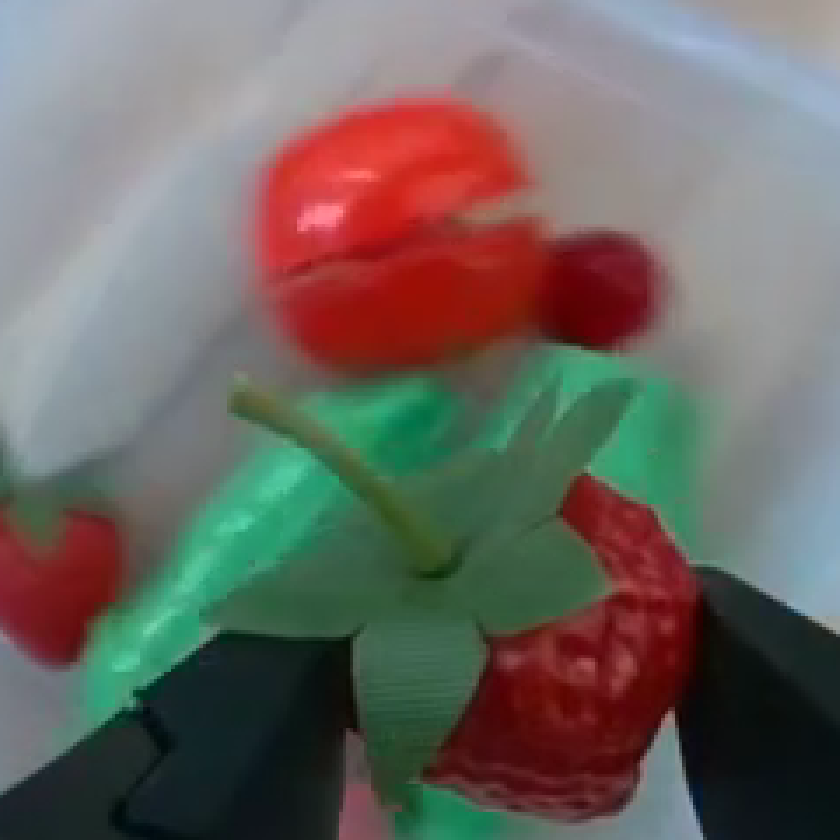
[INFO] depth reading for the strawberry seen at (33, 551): 235mm
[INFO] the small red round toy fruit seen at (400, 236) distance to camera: 225mm
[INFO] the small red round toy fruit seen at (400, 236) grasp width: 55mm
